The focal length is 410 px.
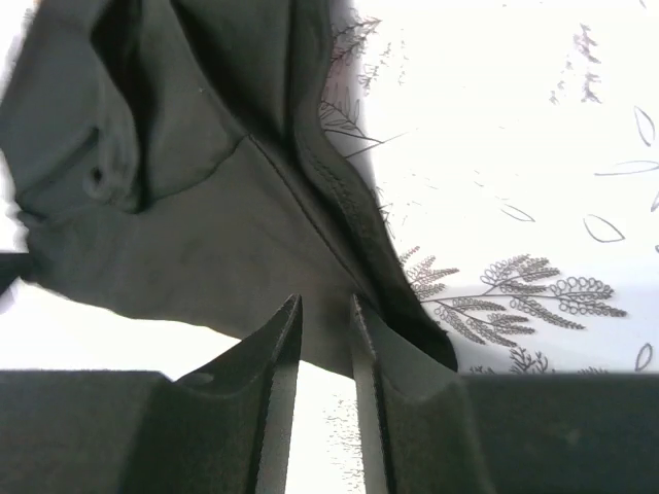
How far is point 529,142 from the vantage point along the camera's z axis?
98 millimetres

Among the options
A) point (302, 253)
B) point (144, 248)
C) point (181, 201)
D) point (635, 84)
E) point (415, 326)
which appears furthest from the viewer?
point (144, 248)

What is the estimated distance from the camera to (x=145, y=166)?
212 millimetres

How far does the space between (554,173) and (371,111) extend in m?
0.057

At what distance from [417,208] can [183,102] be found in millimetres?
121

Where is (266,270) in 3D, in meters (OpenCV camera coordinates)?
(-0.028, 0.008, 0.179)

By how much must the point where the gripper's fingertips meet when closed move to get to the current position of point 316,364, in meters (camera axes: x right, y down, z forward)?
(-0.004, 0.030, 0.027)

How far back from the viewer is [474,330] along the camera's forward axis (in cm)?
12.2

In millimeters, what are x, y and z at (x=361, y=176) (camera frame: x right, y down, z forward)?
(11, -25, 136)

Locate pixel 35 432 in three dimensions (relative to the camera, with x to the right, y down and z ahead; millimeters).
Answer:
(-23, 14, 31)

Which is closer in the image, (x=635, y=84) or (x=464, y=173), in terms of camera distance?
(x=635, y=84)

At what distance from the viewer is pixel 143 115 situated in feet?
0.673

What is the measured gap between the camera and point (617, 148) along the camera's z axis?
0.087 m

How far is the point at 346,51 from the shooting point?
0.127m

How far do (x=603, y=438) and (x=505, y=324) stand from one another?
89 mm

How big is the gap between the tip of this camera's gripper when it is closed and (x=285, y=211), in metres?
0.038

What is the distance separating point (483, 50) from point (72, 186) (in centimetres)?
32.6

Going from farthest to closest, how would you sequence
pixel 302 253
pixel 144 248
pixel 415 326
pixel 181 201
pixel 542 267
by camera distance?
pixel 144 248
pixel 181 201
pixel 302 253
pixel 415 326
pixel 542 267

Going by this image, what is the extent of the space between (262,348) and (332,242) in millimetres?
57

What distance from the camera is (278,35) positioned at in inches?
5.51

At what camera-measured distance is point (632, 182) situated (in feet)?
0.283

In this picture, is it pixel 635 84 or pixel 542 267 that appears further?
pixel 542 267

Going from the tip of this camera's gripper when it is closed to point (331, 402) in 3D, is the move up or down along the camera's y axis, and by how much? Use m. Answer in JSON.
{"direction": "down", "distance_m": 0.048}

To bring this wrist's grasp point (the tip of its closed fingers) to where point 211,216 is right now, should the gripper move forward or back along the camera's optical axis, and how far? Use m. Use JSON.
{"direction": "forward", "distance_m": 0.046}

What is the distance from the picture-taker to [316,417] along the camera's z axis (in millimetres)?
190

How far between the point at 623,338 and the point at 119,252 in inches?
11.14

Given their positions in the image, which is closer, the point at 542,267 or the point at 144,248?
the point at 542,267
